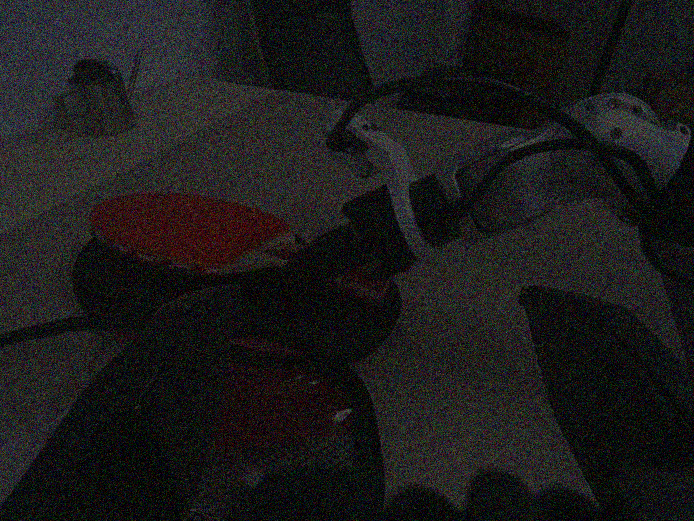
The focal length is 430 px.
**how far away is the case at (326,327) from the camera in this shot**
0.297 m

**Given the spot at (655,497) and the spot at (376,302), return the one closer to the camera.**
the spot at (655,497)

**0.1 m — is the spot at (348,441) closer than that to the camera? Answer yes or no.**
no

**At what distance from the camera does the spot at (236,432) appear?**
0.237 m

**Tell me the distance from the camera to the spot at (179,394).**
0.067 m

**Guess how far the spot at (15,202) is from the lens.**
0.446 m

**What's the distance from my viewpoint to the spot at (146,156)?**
0.543 m

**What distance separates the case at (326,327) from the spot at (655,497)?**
0.255 m

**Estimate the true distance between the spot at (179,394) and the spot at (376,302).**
0.248 m

